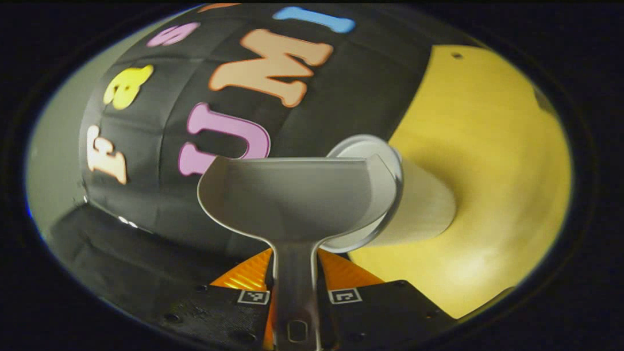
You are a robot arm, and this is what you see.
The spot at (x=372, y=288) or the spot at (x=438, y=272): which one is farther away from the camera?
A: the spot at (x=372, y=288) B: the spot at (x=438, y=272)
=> B
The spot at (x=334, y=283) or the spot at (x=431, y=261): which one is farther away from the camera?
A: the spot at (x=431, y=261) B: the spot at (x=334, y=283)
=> A
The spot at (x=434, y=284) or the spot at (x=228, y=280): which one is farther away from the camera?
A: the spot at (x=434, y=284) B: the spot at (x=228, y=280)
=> A
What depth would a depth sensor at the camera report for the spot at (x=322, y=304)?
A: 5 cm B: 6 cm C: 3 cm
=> B
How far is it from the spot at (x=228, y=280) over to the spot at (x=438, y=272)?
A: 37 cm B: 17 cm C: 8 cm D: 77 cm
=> A
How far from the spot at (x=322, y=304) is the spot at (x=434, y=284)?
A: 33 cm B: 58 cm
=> A
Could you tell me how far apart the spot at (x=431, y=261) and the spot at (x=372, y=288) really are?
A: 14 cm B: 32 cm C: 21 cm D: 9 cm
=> B
